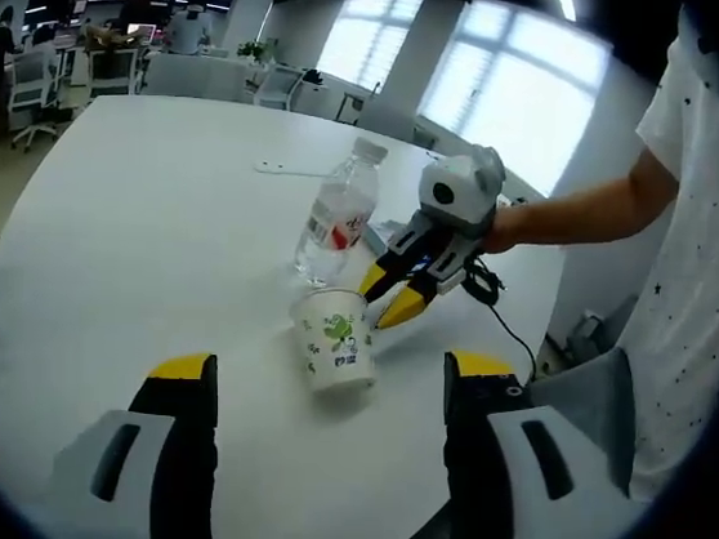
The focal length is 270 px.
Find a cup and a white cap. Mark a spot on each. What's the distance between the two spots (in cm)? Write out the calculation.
Cup: pixel (333, 337), depth ≈ 20.2 cm
White cap: pixel (365, 148), depth ≈ 23.9 cm
Gap in the image plane ≈ 16.1 cm
Depth gap = 23.9 - 20.2 = 3.7 cm
Total distance = √(gap in the image plane² + depth gap²) = √(16.1² + 3.7²) = 16.5 cm
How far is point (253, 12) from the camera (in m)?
3.926
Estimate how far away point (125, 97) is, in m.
0.639
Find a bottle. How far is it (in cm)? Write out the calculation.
Pixel: (344, 204)
Opposite edges: (316, 200), (365, 224)
Size in the image = √((365 - 316)² + (224 - 200)²) = 55 px
Actual size ≈ 5.4 cm
Depth = focal length · actual size / size in the image = 270 · 5.4 / 55 = 26.5 cm
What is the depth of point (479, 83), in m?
2.160
